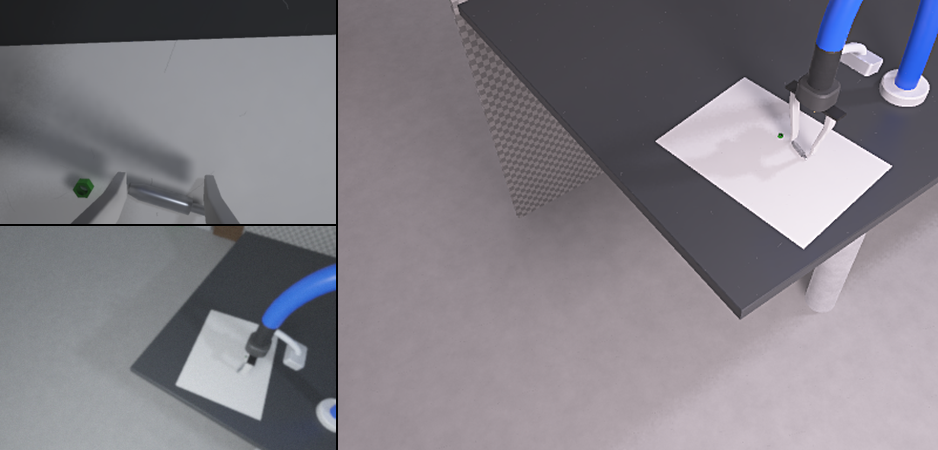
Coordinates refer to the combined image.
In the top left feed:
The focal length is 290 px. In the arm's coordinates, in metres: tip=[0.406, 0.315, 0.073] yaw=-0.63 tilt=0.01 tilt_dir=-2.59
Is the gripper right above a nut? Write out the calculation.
Nut: pixel (80, 190)
Going straight down, the gripper lands at: (166, 177)
Gap right in the picture: about -0.050 m
Gap up in the picture: about -0.009 m
Picture right, in the arm's axes = (cos(yaw), sin(yaw)) = (cos(-0.63), sin(-0.63)) = (0.808, -0.589)
Picture up, in the arm's axes = (-sin(yaw), cos(yaw)) = (0.589, 0.808)
Move = gap right * picture right + gap up * picture up = -0.050 * (0.808, -0.589) + (-0.009) * (0.589, 0.808) = (-0.046, 0.022) m
New position = tip + move = (0.406, 0.315) + (-0.046, 0.022) = (0.360, 0.337) m
Length of the move = sqrt((-0.046)^2 + 0.022^2) = 0.051 m
Lined up (within 0.02 m)? 0.051 >= 0.02, so no
